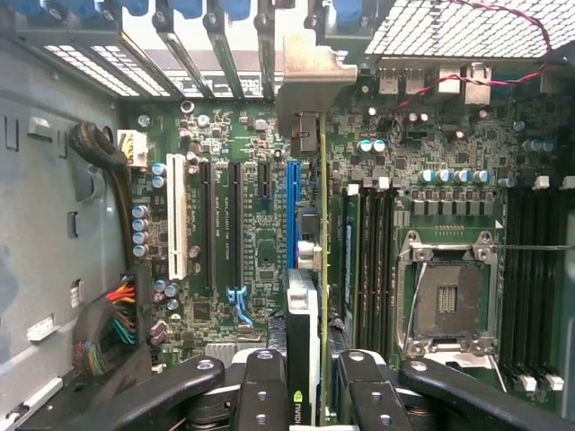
**Question:** If the two were slid sideways, each keeping its distance from the camera, until they overlapped in the picture, which of the gpu or the processor socket would be partly hidden?
**Answer:** the processor socket

**Question:** A person stands across from the camera looking straight at it. To that person, is the gpu on the right or left side of the processor socket?
**Answer:** right

**Question:** If I want a cropped picture showing the processor socket without the gpu, should I cut from the left or right side?
**Answer:** left

**Question:** If this scene were split into depth-ordered layers for compositing, would the layer for the gpu sit above the layer for the processor socket?
**Answer:** yes

